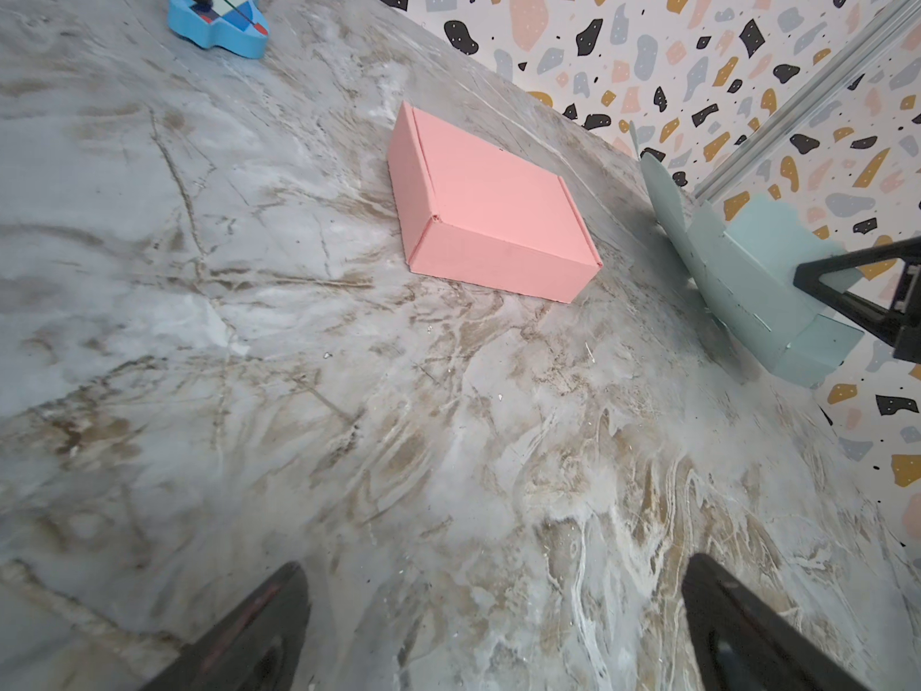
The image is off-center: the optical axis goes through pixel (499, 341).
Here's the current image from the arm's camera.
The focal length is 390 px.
What are the components, in cm, of the vector that starts at the fingertips and ends at the blue toy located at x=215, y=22? Use camera axes x right, y down, z forward.
(-16.8, -24.5, 14.2)

